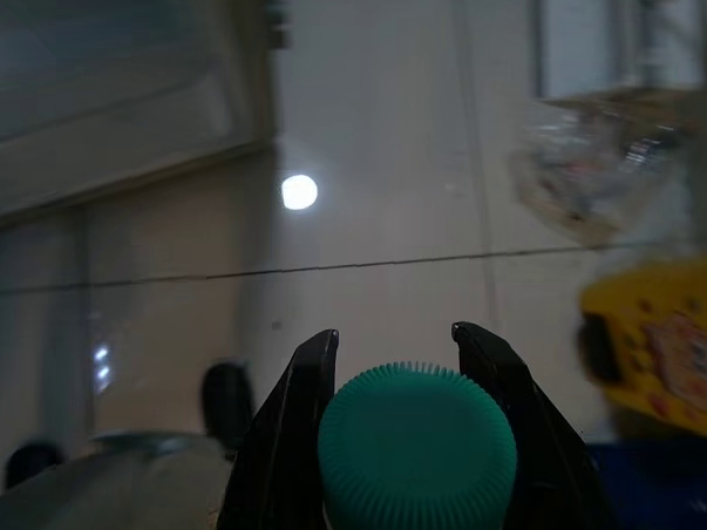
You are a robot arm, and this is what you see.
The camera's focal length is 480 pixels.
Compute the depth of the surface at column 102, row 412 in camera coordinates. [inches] Around 25.3 inches
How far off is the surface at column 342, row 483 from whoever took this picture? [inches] Around 2.6 inches
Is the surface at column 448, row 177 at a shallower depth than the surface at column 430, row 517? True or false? False
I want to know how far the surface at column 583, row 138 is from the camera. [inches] Around 27.4 inches
